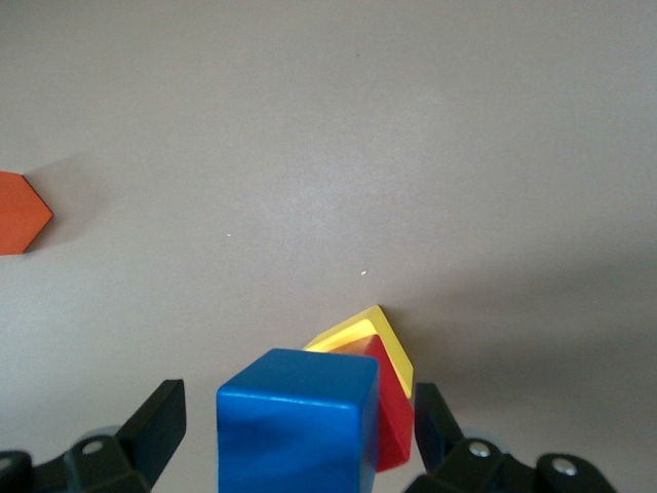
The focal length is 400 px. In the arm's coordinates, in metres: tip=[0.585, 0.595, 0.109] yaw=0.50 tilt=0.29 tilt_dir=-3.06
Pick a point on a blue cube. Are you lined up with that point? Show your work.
Blue cube: at (298, 426)
Spot straight below the gripper: (304, 392)
Offset right in the picture: about 0.009 m
Offset up in the picture: about 0.003 m
Picture right, in the arm's axes = (cos(yaw), sin(yaw)) = (cos(0.50), sin(0.50)) = (0.878, 0.479)
Picture up, in the arm's axes = (-sin(yaw), cos(yaw)) = (-0.479, 0.878)
Move = offset right * picture right + offset up * picture up = 0.009 * (0.878, 0.479) + 0.003 * (-0.479, 0.878) = (0.006, 0.007) m
Target = tip + move = (0.585, 0.595) + (0.006, 0.007) = (0.591, 0.602) m
Distance to move = sqrt(0.006^2 + 0.007^2) = 0.009 m
Lined up (within 0.02 m)? 0.009 < 0.02, so yes
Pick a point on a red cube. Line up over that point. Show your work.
Red cube: at (392, 412)
Spot straight below the gripper: (304, 392)
Offset right in the picture: about 0.034 m
Offset up in the picture: about -0.012 m
Picture right, in the arm's axes = (cos(yaw), sin(yaw)) = (cos(0.50), sin(0.50)) = (0.878, 0.479)
Picture up, in the arm's axes = (-sin(yaw), cos(yaw)) = (-0.479, 0.878)
Move = offset right * picture right + offset up * picture up = 0.034 * (0.878, 0.479) + (-0.012) * (-0.479, 0.878) = (0.036, 0.006) m
Target = tip + move = (0.585, 0.595) + (0.036, 0.006) = (0.621, 0.601) m
Distance to move = sqrt(0.036^2 + 0.006^2) = 0.036 m
Lined up before the move (within 0.02 m)? 0.036 >= 0.02, so no
